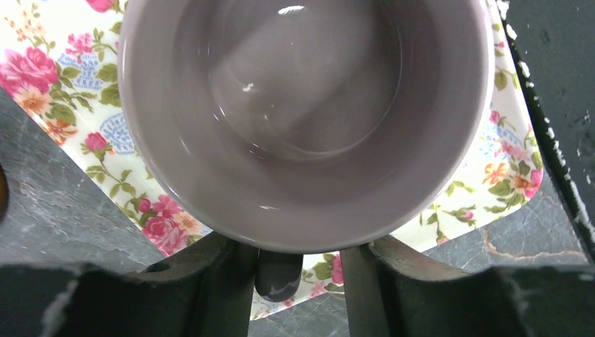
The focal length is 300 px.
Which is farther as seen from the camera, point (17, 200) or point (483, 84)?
point (17, 200)

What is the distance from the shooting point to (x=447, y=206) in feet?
0.597

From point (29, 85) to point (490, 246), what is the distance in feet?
0.925

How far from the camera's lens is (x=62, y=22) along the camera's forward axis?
5.72 inches

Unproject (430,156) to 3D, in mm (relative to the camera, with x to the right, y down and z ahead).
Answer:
(36, -4, 85)

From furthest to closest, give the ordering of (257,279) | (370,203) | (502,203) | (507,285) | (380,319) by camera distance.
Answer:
(502,203)
(257,279)
(370,203)
(380,319)
(507,285)

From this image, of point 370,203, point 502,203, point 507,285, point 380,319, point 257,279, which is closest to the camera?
point 507,285

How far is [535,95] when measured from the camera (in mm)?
158

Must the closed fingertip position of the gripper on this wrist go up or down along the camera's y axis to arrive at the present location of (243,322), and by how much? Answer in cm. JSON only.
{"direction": "down", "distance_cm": 3.0}

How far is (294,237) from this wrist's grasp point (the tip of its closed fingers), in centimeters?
6.4

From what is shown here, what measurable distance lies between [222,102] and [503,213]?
160 millimetres

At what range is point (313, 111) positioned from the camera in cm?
12.4

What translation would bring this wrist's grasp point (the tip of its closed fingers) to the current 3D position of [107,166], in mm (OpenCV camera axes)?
(-109, -20, 21)

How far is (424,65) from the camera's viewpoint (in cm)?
9.7

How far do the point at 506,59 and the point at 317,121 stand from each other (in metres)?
0.091

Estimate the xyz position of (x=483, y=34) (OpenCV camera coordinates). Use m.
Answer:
(0.044, -0.033, 0.074)

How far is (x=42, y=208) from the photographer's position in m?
0.194

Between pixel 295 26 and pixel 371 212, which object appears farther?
pixel 295 26

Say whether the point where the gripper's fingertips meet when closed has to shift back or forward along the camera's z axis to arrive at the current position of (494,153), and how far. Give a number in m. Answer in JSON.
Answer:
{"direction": "forward", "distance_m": 0.019}

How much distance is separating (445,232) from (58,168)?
0.775 ft

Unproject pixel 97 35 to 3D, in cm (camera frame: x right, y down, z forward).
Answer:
(-10.0, -6.6, 14.7)

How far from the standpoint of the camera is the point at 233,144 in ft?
0.371

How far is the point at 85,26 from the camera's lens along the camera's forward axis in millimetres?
146

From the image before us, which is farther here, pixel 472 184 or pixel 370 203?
pixel 472 184

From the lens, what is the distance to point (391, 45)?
115 mm

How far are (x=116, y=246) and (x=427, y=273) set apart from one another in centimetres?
21.1

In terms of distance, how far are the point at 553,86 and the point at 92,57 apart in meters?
0.237
